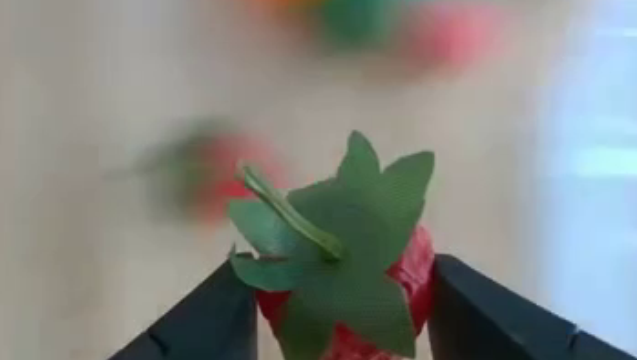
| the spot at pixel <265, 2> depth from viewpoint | 24.7cm |
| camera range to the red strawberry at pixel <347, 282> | 8.9cm |
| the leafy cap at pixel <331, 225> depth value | 9.3cm |
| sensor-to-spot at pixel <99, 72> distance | 23.2cm |
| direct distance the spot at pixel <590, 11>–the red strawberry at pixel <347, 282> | 23.1cm |
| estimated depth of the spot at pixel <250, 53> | 24.3cm |
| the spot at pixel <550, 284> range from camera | 23.7cm |
